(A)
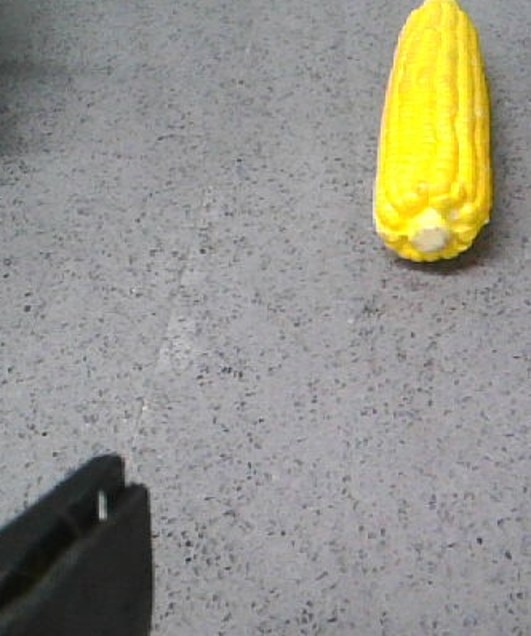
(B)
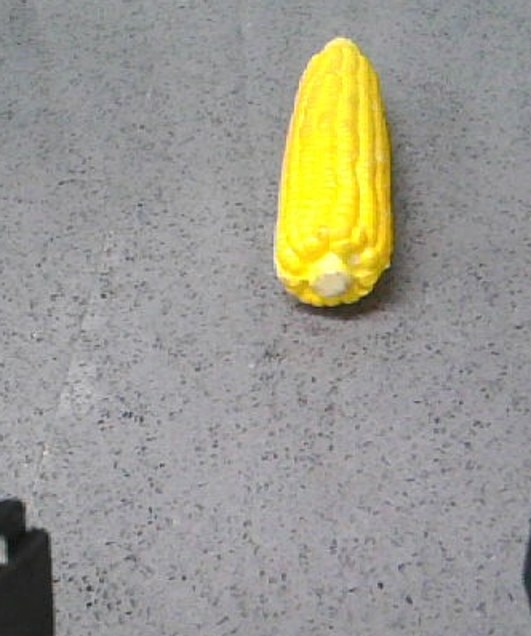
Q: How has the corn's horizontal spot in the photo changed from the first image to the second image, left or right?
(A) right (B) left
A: B
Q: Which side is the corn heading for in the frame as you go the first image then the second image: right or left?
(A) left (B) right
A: A
